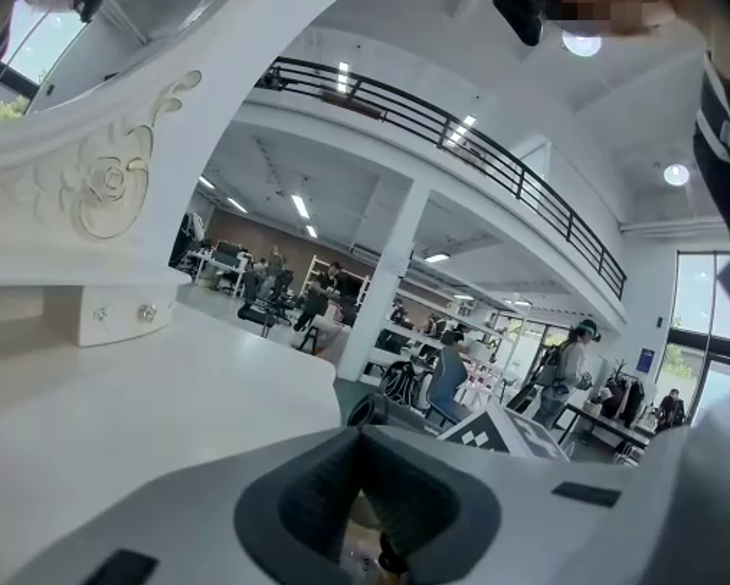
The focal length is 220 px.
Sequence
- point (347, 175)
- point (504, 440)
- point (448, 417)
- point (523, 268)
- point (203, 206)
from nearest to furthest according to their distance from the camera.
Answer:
1. point (504, 440)
2. point (448, 417)
3. point (347, 175)
4. point (523, 268)
5. point (203, 206)

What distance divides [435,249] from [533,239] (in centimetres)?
195.3

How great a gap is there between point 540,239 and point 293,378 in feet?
11.478

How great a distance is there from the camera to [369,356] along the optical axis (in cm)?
230.2

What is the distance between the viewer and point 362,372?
2.307 m

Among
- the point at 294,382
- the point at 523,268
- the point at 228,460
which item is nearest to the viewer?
the point at 228,460

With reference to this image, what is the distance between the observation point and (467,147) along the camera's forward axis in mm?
2608

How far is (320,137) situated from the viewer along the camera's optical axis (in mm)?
2079

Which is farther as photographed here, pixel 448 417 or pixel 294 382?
pixel 448 417

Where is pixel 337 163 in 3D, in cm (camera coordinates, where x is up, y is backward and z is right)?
(166.3, -258.3, -33.8)

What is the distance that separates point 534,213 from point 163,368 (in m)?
3.605

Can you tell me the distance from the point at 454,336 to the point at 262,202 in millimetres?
4429

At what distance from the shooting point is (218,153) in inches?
111.11

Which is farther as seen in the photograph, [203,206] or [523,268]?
[203,206]

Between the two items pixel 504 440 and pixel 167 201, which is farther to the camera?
pixel 167 201

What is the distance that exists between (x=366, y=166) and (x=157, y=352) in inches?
102.68

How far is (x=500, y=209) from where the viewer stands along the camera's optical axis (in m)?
2.404

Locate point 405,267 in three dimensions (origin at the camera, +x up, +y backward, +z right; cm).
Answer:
(26.8, -226.1, 42.3)

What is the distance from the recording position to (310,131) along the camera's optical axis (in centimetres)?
206.1

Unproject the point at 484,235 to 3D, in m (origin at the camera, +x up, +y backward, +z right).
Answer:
(0.894, -3.088, 1.830)

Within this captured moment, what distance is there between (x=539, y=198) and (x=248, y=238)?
5533 mm

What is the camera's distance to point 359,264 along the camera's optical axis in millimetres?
4848

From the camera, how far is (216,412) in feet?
0.564
